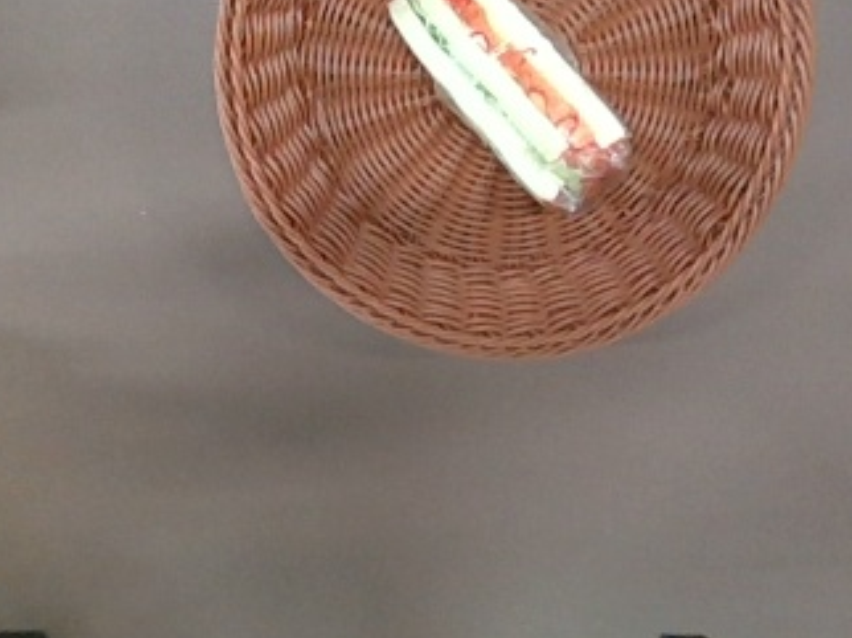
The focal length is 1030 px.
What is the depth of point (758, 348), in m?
0.600
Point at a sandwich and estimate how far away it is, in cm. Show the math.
Pixel: (509, 78)
Edge pixels: (461, 117), (549, 38)
Size in the image = sqrt((549 - 461)**2 + (117 - 38)**2) = 118 px
Real size ~ 5.3 cm
Distance = focal length * real size / size in the image = 1030 * 5.3 / 118 = 46.3 cm
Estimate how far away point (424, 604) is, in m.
0.666
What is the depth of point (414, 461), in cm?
63.3
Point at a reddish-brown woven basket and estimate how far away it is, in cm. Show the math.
Pixel: (300, 176)
Edge pixels: (215, 51), (810, 51)
Size in the image = 810 - 215 = 595 px
Real size ~ 28.9 cm
Distance = focal length * real size / size in the image = 1030 * 28.9 / 595 = 50.0 cm
